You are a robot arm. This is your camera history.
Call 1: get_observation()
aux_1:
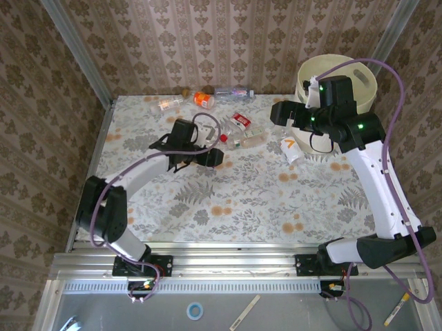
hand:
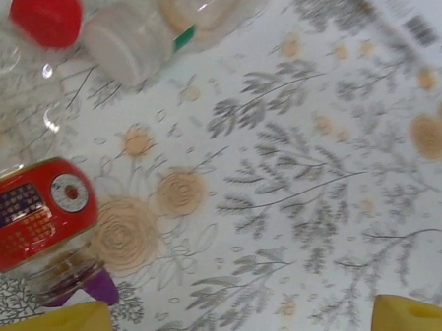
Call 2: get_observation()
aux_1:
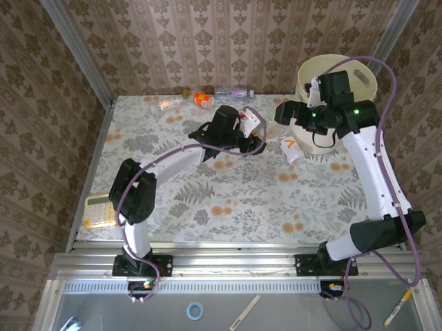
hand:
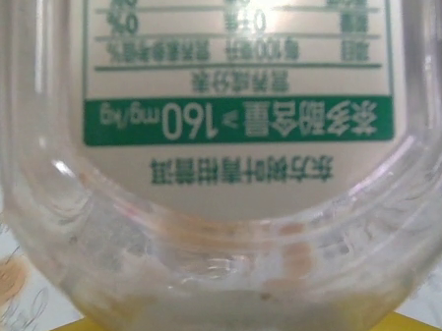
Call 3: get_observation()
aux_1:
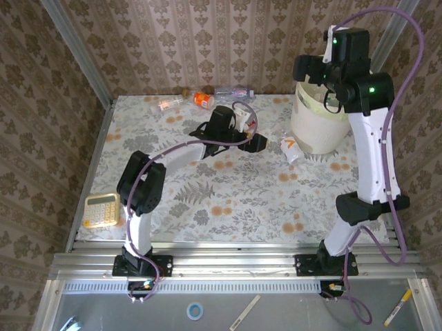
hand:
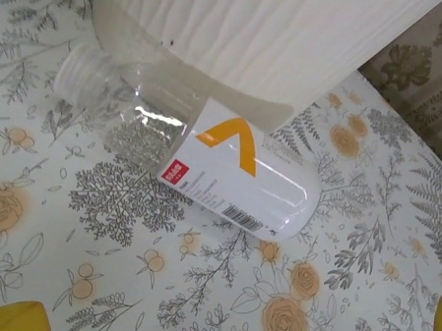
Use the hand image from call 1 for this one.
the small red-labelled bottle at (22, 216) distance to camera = 5.8 inches
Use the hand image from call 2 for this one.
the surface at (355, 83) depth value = 2.5 inches
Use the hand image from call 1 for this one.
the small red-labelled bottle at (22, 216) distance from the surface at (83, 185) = 1.0 inches
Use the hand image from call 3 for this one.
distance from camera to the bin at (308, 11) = 8.3 inches
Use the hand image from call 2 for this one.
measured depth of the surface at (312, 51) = 2.4 inches
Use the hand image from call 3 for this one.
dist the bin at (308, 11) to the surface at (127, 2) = 4.9 inches
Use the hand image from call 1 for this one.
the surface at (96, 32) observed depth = 7.5 inches
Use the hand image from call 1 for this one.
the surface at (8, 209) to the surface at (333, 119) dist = 8.7 inches
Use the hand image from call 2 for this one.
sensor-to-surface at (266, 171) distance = 2.4 inches
